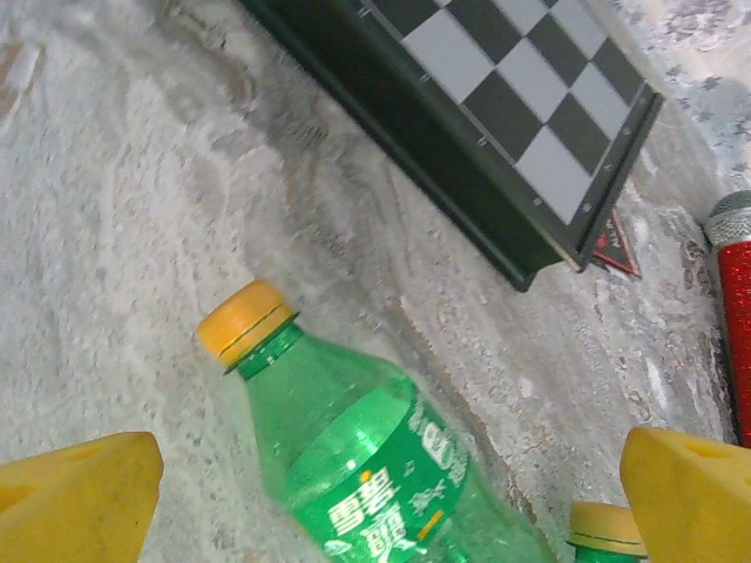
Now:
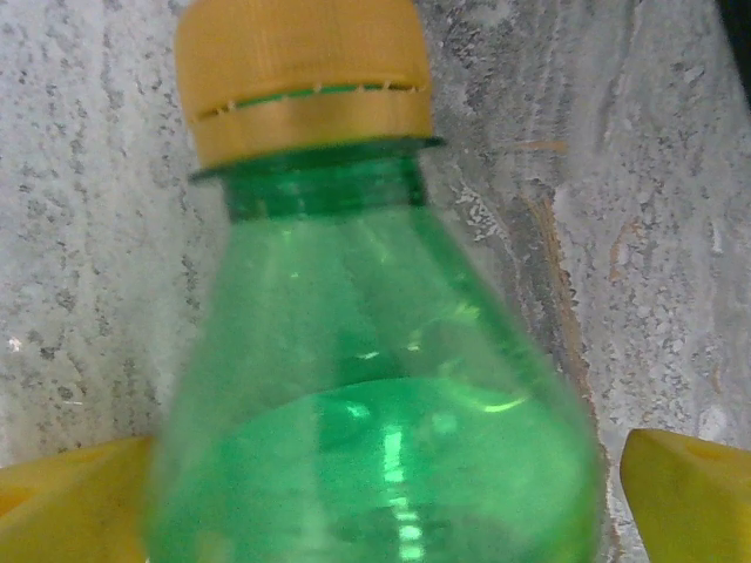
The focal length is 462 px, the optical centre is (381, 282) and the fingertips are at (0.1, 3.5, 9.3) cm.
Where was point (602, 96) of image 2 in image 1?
[403, 254]
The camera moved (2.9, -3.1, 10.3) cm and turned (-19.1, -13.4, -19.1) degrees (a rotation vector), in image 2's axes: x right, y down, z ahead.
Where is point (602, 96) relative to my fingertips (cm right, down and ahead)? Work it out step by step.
Same point in image 1: (403, 254)
Lens distortion: small
With the camera's turn undone = (403, 254) rotated by (19.1, 13.4, 19.1) degrees = (557, 117)
Disparity in x = 557 - 602 = -45 px
Pixels from centre = 557 - 381 = 176 px
Depth = (focal length * move right - pixels from centre * move ahead) / disparity = (462 * 2.9 - 176 * 10.3) / (-45) = (1339.8 - 1812.8) / (-45) = -473 / (-45) = 10.5 cm
Right of the camera = (x - centre x) * depth / focal length = (602 - 381) * 10.5 / 462 = 5.0 cm
Down from the camera = (y - centre y) * depth / focal length = (96 - 282) * 10.5 / 462 = -4.2 cm
Offset = (right, down, depth) - fingertips = (5.0, -4.2, 10.5) - (0.1, 3.5, 9.3) = (4.9, -7.7, 1.2) cm
Would closing now pinch that exact spot? no
